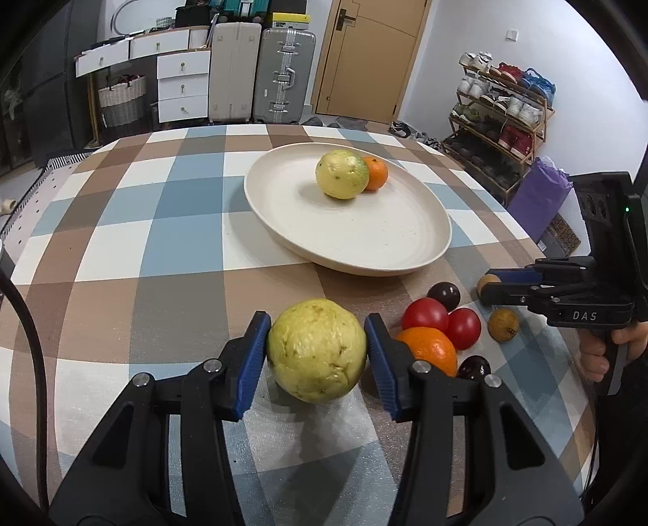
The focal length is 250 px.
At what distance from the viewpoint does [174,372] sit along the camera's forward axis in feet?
0.36

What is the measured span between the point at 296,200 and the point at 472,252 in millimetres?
198

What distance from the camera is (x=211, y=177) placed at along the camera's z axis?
240 millimetres

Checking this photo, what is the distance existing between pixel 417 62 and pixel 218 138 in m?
2.47

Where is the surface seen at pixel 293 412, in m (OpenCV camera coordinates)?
(-0.012, 0.083, 0.110)

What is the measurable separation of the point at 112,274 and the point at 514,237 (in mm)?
484

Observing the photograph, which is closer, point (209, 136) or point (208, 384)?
point (208, 384)

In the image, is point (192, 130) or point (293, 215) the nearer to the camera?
point (293, 215)

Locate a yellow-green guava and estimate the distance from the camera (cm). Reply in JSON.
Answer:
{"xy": [317, 350], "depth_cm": 9.0}

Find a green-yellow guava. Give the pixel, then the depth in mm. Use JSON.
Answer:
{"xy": [341, 173], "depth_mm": 208}

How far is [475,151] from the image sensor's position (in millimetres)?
1333

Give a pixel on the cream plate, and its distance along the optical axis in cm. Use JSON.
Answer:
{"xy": [364, 251], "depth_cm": 19.8}

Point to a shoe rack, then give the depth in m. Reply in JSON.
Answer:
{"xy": [502, 117], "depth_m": 1.076}

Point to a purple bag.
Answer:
(534, 198)

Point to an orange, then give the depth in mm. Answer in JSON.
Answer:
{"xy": [375, 173], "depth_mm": 246}

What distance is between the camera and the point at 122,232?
16.5 cm

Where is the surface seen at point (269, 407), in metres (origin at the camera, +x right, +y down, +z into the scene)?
(-0.025, 0.080, 0.109)

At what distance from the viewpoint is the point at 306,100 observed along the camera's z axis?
1.91 meters

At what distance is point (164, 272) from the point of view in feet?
0.49

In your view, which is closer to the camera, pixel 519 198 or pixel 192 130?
pixel 192 130

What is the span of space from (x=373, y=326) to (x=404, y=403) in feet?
0.15

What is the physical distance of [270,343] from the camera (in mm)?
100

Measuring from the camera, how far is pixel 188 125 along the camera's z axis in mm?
1370
